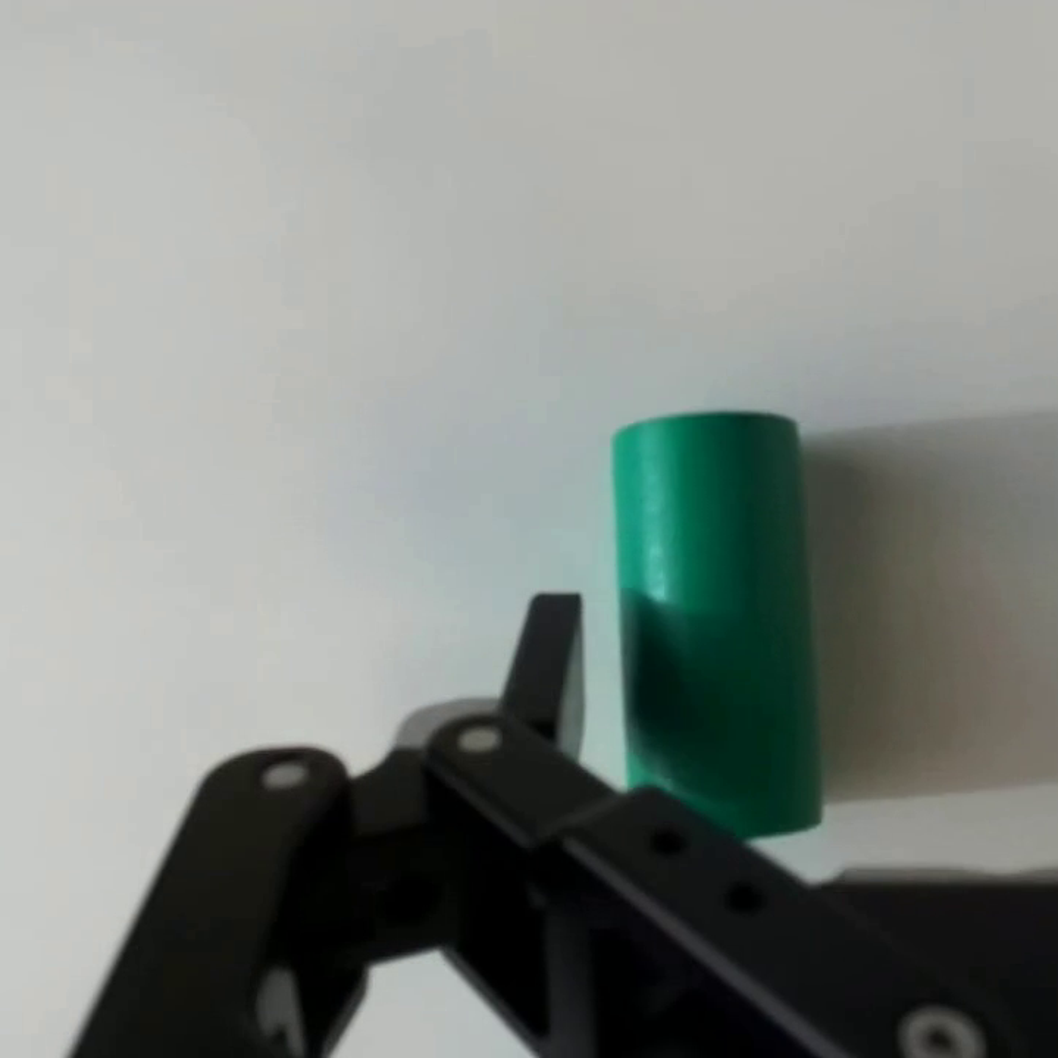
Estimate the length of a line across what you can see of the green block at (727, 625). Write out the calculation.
True size ≈ 2.8 cm
Edges: (621, 630), (813, 621)
Apparent size = √((813 - 621)² + (630 - 621)²) = 192 px
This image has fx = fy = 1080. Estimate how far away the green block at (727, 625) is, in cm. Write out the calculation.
Depth = focal length × true size / apparent size = 1080 × 2.8 / 192 = 15.8 cm
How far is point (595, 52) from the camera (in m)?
0.189
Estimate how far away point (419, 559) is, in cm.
18.4
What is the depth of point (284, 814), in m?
0.103
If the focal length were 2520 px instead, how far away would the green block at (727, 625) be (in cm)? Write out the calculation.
Depth = focal length × true size / apparent size = 2520 × 2.8 / 192 = 36.8 cm
